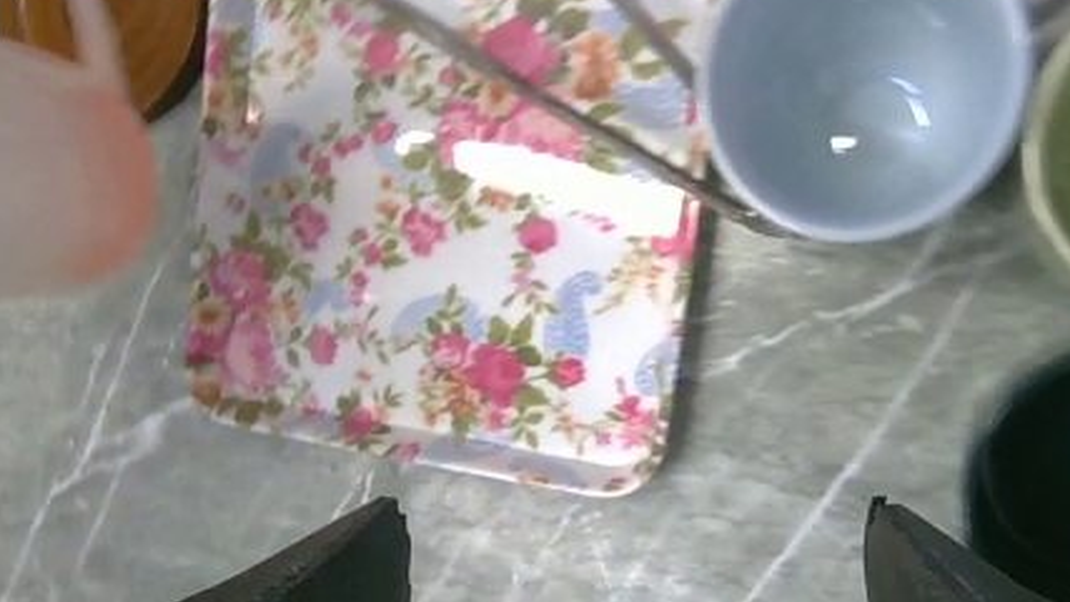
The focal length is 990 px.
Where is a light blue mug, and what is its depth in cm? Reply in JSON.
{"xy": [865, 68], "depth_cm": 32.3}
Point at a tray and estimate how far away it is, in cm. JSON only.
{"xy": [477, 129], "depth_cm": 38.4}
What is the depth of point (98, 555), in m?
0.457
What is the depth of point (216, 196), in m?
0.412
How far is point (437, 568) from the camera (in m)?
0.410
